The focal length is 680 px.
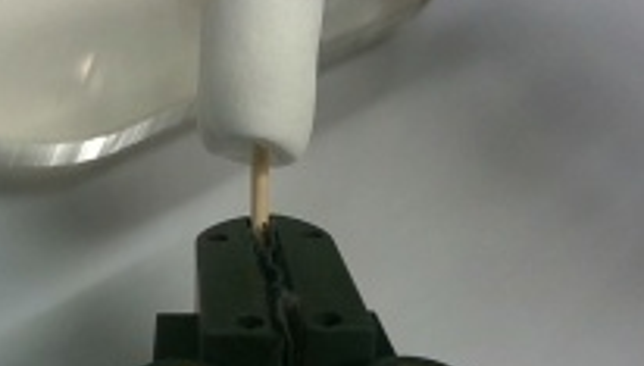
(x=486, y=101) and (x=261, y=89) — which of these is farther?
(x=486, y=101)

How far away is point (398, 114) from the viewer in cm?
18.6

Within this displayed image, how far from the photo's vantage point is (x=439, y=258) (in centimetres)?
16.3

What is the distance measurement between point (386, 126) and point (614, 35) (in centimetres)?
11.6

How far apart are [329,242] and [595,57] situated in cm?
17.7

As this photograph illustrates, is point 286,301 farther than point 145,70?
No

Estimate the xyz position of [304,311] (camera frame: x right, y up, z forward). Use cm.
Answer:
(-0.2, -1.5, 7.9)

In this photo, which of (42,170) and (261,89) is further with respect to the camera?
(42,170)

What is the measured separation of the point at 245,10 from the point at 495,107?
0.14 metres

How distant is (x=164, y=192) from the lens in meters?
0.14

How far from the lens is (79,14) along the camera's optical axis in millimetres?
157

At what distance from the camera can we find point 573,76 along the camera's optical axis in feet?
0.76

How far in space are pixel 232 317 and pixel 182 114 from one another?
0.240 feet

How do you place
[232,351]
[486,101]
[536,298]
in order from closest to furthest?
[232,351] < [536,298] < [486,101]

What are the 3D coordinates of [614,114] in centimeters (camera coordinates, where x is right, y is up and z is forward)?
(8.7, 2.0, 22.9)

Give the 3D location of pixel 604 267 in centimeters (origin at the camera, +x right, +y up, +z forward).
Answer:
(7.0, -2.2, 18.6)

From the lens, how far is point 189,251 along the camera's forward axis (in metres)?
0.13

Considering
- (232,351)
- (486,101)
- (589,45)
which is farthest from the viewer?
(589,45)

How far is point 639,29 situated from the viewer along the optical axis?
0.27 meters

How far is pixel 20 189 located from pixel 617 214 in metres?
0.16

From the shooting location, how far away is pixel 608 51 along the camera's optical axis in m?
0.25

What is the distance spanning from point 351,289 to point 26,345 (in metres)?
0.06

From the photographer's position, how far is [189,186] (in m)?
0.14
